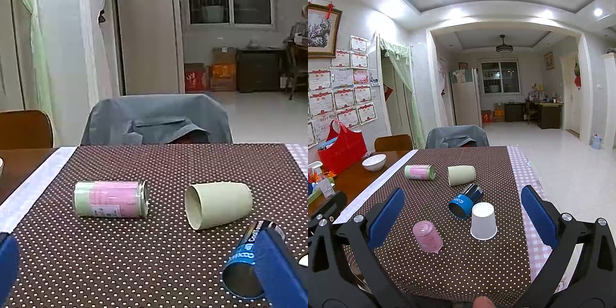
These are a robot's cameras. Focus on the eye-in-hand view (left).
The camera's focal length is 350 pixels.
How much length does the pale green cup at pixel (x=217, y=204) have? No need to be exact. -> 123 millimetres
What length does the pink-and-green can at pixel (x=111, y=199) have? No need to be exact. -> 134 millimetres
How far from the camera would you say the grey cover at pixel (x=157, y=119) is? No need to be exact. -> 1201 millimetres
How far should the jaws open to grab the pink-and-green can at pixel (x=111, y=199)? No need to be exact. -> 67 millimetres
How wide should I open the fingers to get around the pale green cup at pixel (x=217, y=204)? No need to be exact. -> 76 millimetres
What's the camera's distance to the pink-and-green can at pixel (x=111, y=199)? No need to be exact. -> 609 millimetres
